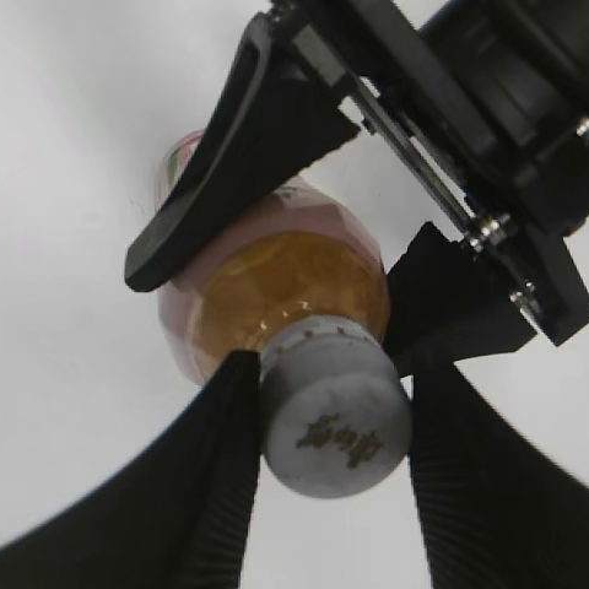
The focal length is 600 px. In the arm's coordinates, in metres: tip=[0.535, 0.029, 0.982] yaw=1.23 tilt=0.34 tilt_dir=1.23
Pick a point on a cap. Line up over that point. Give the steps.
Cap: at (335, 423)
Where the gripper would land: (338, 398)
Error right in the image: about -0.004 m
Error up in the image: about 0.002 m
Image right, in the arm's axes = (cos(yaw), sin(yaw)) = (cos(1.23), sin(1.23)) = (0.334, 0.942)
Image up, in the arm's axes = (-sin(yaw), cos(yaw)) = (-0.942, 0.334)
Move = error right * image right + error up * image up = -0.004 * (0.334, 0.942) + 0.002 * (-0.942, 0.334) = (-0.003, -0.003) m
New position = tip + move = (0.535, 0.029) + (-0.003, -0.003) = (0.532, 0.026) m
Distance to move = sqrt((-0.003)^2 + (-0.003)^2) = 0.004 m
Lined up before the move (within 0.02 m)? 0.004 < 0.02, so yes
